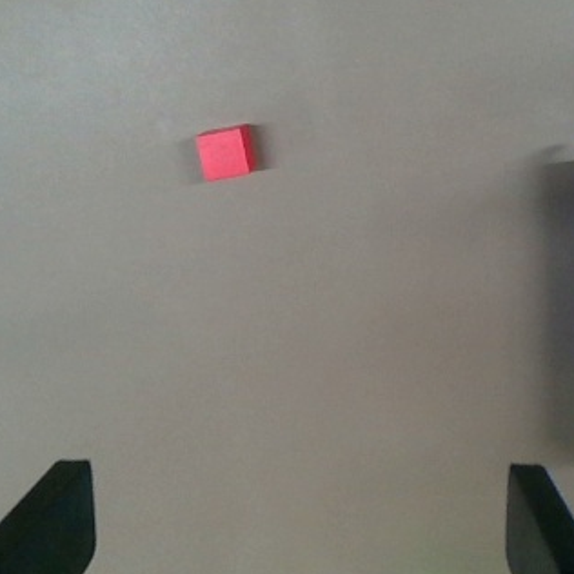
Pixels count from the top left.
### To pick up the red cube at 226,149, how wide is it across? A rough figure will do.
It measures about 0.04 m.

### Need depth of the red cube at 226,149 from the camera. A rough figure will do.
Around 0.54 m.

